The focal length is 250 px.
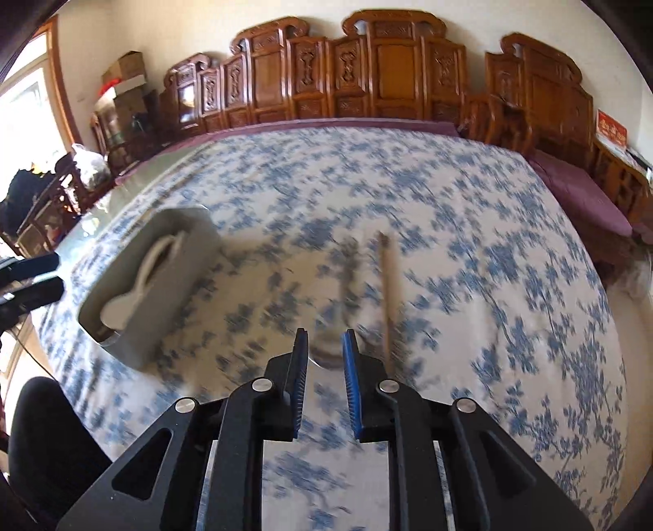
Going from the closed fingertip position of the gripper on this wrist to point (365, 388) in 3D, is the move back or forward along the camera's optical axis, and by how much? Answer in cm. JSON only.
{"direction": "back", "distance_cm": 5.1}

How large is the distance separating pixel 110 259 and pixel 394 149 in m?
0.604

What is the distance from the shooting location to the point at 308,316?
8.87 inches

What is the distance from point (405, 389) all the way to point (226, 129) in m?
1.732

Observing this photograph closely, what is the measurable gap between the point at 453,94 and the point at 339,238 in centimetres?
114.8

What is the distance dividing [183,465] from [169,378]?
0.194 metres

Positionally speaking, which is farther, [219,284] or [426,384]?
[219,284]

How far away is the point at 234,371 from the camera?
0.195 metres

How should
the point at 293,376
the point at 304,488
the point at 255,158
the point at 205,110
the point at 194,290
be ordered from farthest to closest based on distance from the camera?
the point at 205,110
the point at 255,158
the point at 194,290
the point at 304,488
the point at 293,376

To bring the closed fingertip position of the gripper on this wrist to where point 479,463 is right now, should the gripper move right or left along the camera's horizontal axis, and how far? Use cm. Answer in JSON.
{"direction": "right", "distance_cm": 3.7}

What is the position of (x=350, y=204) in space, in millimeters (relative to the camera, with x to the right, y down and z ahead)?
(36, -99, 338)

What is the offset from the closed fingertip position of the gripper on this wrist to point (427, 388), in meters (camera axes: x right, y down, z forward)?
(0.078, 0.050, 0.039)

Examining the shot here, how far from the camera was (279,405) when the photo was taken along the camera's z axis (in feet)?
0.230

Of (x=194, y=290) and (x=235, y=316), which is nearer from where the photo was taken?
(x=235, y=316)

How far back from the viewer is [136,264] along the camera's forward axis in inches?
11.03

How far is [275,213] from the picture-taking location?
34.3cm

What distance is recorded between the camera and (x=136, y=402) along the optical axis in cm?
17.2

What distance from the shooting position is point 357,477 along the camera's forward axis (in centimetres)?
13.0

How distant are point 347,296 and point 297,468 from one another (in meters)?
0.157

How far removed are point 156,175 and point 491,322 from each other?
86.5 cm

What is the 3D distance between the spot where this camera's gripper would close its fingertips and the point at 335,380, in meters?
0.070

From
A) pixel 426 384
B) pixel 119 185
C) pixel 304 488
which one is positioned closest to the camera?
pixel 304 488

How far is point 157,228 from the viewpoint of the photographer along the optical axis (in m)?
0.308

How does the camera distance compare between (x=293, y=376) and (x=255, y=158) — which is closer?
(x=293, y=376)

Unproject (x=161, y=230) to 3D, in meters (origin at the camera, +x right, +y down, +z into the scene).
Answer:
(-0.244, -0.068, 0.312)

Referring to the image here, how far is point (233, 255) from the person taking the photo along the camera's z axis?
0.295 m

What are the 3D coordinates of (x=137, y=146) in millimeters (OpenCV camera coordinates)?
(-1381, -951, 1279)
